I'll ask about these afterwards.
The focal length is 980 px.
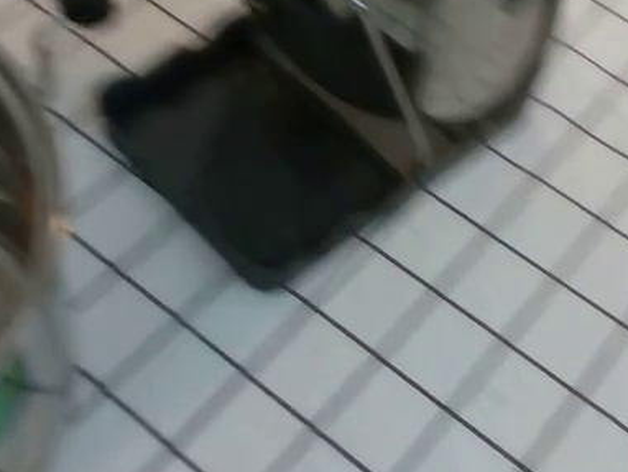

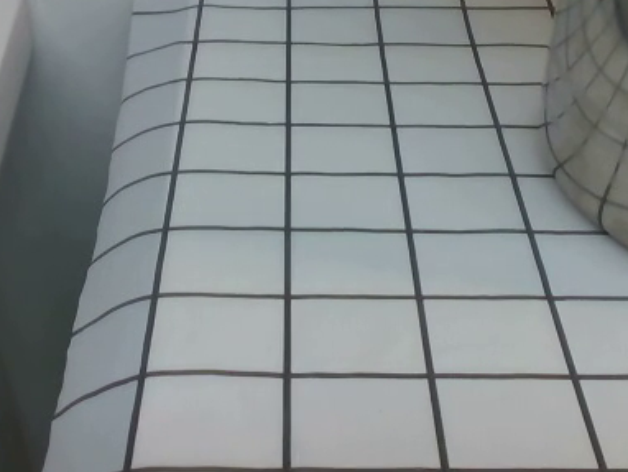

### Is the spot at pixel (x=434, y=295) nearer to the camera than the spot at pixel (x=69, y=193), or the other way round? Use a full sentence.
Between the spot at pixel (x=69, y=193) and the spot at pixel (x=434, y=295), the one closer to the camera is the spot at pixel (x=434, y=295).

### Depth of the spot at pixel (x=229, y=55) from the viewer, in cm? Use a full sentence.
From the viewpoint of this photo, the spot at pixel (x=229, y=55) is 50.8 centimetres away.

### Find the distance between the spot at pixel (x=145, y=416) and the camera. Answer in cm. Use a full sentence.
From where the picture was taken, the spot at pixel (x=145, y=416) is about 31.8 centimetres away.

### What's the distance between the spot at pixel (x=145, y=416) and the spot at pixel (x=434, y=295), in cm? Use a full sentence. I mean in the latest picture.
The distance from the spot at pixel (x=145, y=416) to the spot at pixel (x=434, y=295) is 11.6 centimetres.

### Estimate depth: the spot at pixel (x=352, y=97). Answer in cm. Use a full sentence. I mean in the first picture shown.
Measured from the camera, the spot at pixel (x=352, y=97) is 53.3 centimetres away.

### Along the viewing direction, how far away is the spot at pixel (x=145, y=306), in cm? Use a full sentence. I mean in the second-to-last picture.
In camera coordinates, the spot at pixel (x=145, y=306) has a depth of 46.8 centimetres.

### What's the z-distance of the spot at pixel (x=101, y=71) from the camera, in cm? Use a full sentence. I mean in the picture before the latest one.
The estimated depth of the spot at pixel (x=101, y=71) from the camera is 55.2 centimetres.

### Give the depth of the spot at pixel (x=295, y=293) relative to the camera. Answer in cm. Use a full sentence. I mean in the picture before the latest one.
Looking through the camera, the spot at pixel (x=295, y=293) is about 47.8 centimetres away.

